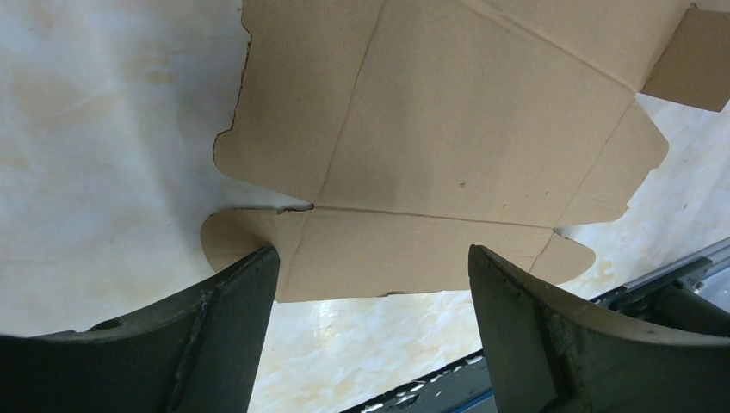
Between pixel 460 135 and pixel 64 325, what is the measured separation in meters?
0.170

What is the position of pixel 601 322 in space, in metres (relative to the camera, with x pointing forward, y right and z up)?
(0.074, 0.046, -0.023)

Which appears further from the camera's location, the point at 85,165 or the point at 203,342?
the point at 85,165

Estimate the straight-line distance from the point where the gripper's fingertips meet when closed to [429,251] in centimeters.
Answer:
5.9

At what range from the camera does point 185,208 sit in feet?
0.423

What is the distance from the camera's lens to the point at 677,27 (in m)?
0.200

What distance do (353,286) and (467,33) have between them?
0.407 feet

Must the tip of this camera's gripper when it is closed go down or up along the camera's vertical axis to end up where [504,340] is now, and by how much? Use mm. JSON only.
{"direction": "down", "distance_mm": 19}

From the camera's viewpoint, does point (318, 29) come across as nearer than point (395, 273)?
Yes

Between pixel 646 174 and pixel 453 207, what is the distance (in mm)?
187

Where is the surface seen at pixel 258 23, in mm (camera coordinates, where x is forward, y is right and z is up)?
(111, -34, 55)

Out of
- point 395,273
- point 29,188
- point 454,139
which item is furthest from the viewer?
point 395,273

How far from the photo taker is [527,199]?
21.8 cm

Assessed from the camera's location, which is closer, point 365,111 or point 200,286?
point 200,286

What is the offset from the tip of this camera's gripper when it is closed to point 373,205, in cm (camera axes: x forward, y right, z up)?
(1.5, 0.1, 2.0)

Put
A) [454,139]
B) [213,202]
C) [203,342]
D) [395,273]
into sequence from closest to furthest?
1. [203,342]
2. [213,202]
3. [454,139]
4. [395,273]

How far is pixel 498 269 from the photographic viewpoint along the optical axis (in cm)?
11.2

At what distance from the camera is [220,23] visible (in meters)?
0.107

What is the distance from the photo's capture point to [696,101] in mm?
206

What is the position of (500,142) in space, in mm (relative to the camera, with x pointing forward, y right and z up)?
(183, 64, 32)

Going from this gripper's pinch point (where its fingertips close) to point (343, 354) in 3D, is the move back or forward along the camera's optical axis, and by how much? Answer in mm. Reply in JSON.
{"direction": "forward", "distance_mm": 64}

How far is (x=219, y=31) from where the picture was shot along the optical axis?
0.108 metres

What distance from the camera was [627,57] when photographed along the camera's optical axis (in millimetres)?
195

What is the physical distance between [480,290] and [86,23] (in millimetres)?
138

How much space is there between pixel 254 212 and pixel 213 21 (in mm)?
66

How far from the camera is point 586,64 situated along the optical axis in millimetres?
185

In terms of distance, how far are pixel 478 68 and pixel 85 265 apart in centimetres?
16.3
